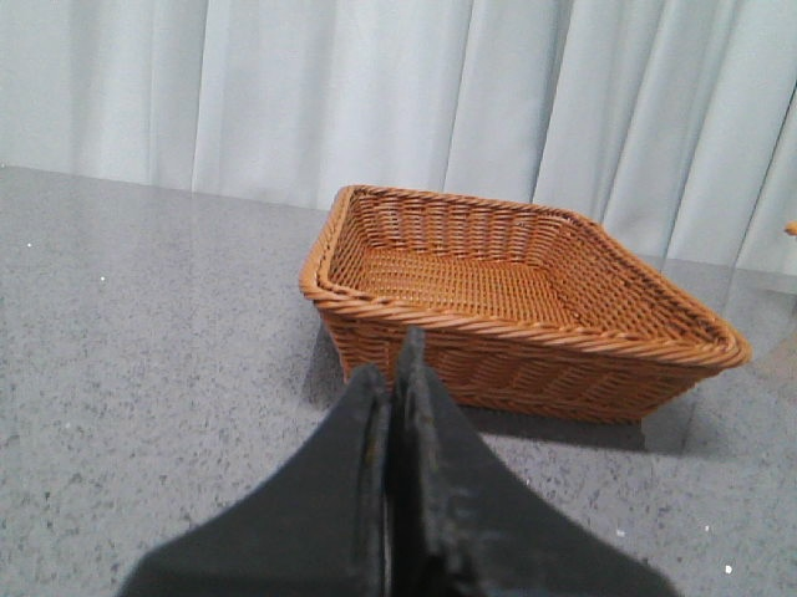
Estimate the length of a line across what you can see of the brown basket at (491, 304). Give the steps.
Real span ≈ 23.8 cm
Edge pixels: (300, 277), (742, 337)
Span in the image = √((742 - 300)² + (337 - 277)²) = 446 px
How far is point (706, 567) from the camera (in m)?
0.253
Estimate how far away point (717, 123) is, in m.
0.757
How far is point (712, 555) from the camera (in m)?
0.261
